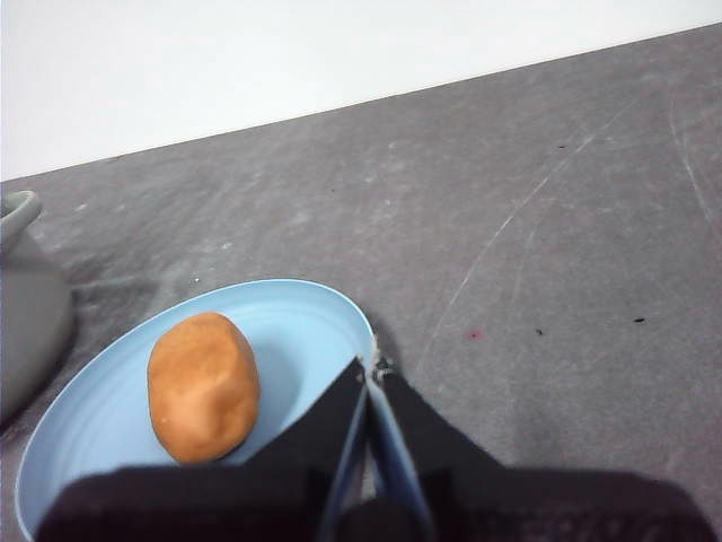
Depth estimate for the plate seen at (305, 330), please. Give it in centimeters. About 33.6 centimeters
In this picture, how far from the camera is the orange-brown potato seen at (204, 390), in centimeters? About 23.9 centimeters
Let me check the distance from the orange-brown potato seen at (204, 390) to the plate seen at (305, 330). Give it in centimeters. About 10.4 centimeters
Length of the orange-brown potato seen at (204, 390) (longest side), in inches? About 3.1 inches
